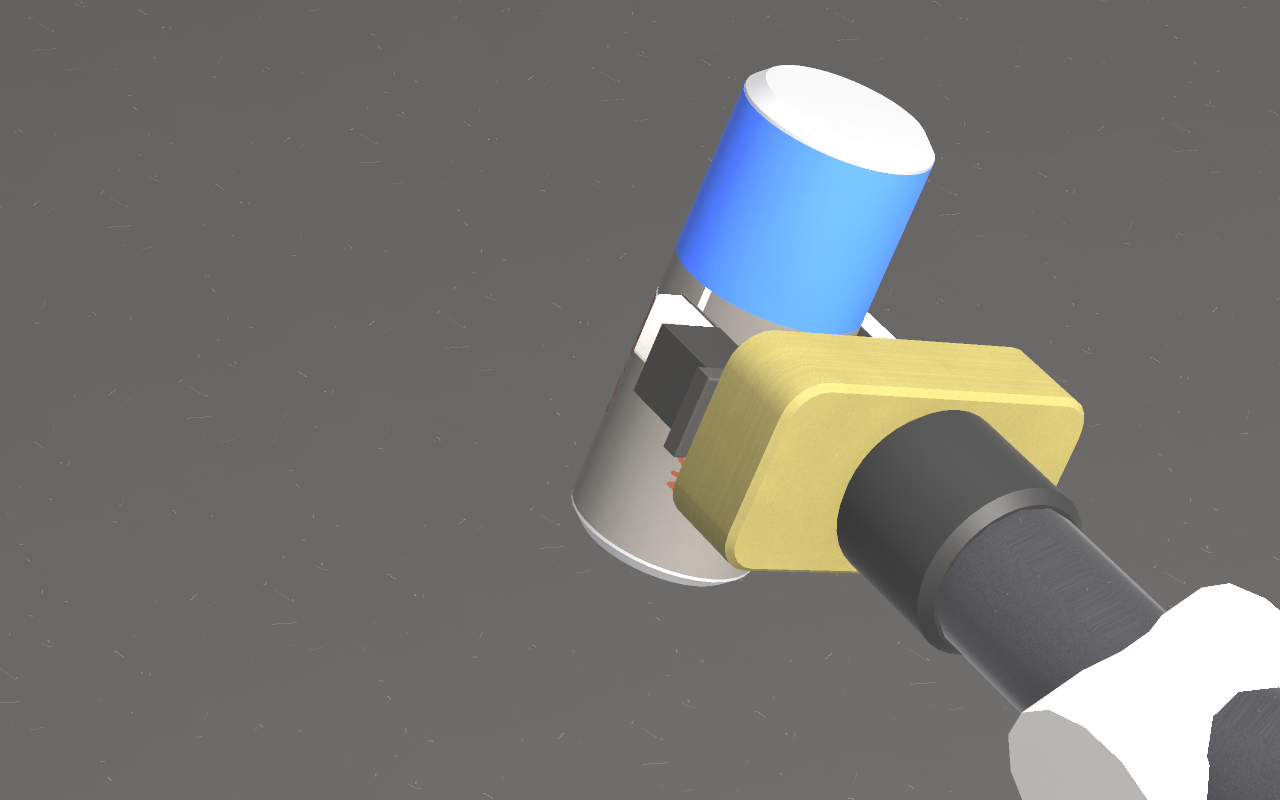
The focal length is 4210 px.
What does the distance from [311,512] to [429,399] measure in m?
0.104

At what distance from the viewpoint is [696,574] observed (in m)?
1.115

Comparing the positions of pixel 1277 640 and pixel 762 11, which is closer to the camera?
pixel 1277 640

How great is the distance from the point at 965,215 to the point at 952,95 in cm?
9.8

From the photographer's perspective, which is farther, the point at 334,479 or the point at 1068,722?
the point at 334,479

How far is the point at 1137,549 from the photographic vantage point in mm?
2312

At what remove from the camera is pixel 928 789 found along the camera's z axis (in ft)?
7.230

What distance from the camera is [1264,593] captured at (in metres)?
2.295

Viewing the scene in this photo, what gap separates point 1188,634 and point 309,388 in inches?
56.20

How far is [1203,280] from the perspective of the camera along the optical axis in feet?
8.014

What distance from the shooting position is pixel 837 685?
2246mm

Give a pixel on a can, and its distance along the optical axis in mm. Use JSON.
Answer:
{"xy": [757, 268], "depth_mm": 1078}

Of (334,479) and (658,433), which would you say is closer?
(658,433)

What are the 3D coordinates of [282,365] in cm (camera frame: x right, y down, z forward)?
(-20.2, -2.0, 237.8)

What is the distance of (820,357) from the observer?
3.405ft

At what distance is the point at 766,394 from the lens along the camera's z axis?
1028mm

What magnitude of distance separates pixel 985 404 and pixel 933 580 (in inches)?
2.35

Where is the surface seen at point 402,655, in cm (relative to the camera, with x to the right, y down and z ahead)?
(-12.7, 13.7, 224.9)
